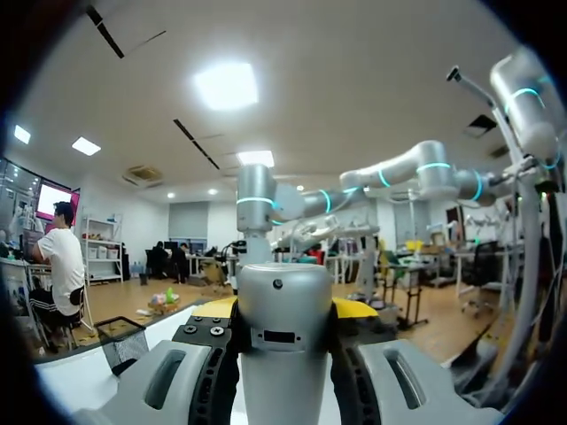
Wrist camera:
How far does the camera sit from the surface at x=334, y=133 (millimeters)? about 2550 mm
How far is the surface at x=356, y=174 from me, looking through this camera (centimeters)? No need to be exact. about 75 cm
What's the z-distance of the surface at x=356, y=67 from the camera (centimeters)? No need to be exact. about 131 cm
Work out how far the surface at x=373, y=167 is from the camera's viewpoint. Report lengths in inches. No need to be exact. about 26 in
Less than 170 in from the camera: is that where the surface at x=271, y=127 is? yep
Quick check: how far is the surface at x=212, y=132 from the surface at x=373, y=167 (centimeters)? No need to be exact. about 248 cm
